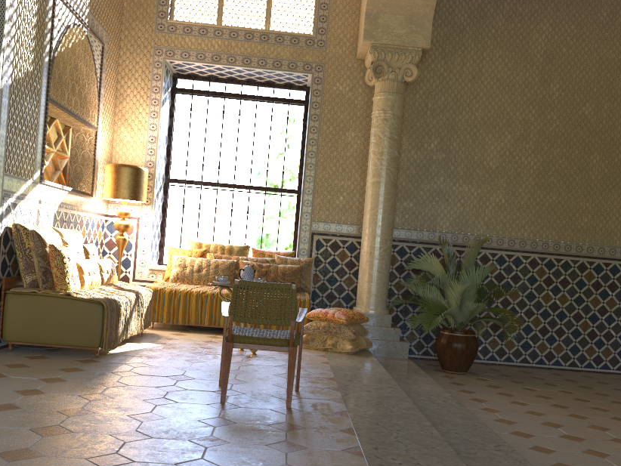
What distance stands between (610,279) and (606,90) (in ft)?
12.3

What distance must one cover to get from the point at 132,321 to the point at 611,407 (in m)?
7.11

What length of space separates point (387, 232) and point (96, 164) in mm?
5301

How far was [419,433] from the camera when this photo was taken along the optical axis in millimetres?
5858

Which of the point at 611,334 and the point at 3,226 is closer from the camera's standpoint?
the point at 3,226

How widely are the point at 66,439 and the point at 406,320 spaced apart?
29.3 ft

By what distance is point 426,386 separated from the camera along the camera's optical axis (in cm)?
919

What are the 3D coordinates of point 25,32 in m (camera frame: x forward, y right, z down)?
(8.57, -3.55, -2.49)

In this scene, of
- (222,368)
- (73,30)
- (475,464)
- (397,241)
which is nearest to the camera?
(475,464)

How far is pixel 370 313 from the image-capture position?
1201cm

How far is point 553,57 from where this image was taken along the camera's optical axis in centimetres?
1326

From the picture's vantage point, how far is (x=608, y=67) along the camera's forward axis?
43.6 feet

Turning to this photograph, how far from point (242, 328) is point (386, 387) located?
202 cm

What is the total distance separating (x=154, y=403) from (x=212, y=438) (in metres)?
1.20

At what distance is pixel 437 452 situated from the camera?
17.5 feet

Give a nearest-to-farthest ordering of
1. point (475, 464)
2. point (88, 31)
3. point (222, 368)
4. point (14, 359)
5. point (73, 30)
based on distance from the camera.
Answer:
point (475, 464)
point (222, 368)
point (14, 359)
point (73, 30)
point (88, 31)

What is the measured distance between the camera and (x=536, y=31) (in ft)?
43.5

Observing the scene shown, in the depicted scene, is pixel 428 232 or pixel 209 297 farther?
pixel 428 232

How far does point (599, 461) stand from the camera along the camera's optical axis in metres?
6.70

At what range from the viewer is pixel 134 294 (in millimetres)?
9775

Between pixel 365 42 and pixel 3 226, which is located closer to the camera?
pixel 3 226

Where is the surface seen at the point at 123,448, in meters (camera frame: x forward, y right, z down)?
(4.79, -1.35, 1.56)

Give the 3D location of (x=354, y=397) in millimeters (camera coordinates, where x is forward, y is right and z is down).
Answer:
(7175, 481, 1790)
